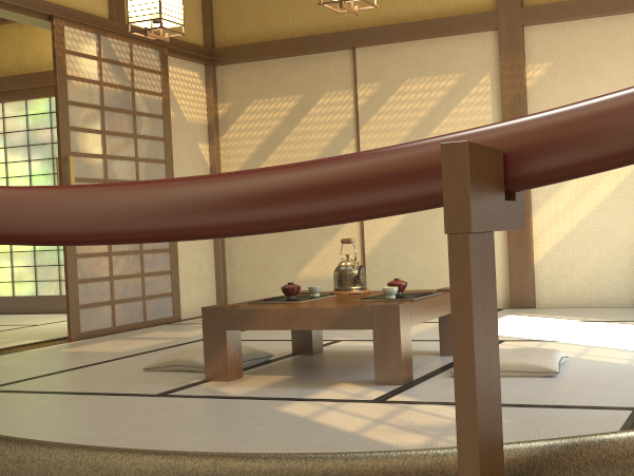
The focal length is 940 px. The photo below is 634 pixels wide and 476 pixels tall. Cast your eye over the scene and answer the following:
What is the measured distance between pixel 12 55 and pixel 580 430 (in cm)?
808

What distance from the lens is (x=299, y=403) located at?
3721mm

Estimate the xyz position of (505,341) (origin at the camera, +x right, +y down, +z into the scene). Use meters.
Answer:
(1.08, 0.59, 5.29)

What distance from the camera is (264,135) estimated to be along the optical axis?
27.6 ft

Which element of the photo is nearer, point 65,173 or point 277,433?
point 277,433

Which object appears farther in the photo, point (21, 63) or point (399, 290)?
point (21, 63)

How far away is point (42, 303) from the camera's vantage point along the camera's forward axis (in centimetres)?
952

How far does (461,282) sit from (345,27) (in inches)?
298

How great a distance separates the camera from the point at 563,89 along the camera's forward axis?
7.17 meters

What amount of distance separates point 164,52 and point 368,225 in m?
2.20

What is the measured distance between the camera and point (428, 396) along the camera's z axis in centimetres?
371

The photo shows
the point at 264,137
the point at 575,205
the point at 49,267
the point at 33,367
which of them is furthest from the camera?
the point at 49,267

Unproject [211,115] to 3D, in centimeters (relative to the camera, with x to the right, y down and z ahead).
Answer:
(-94, -110, 851)

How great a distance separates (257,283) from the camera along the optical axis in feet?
27.8

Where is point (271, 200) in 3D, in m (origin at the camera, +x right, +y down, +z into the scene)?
(-0.04, -0.03, 0.81)

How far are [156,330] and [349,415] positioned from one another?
12.7 ft

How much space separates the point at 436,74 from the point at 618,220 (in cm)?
190

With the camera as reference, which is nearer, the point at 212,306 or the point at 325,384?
the point at 325,384

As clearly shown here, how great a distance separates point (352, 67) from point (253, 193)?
7.32m

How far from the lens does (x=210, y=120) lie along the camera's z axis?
27.9 ft

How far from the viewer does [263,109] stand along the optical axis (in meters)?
8.39

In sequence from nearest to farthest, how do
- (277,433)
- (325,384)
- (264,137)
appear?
(277,433), (325,384), (264,137)

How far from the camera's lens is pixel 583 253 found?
7134 millimetres
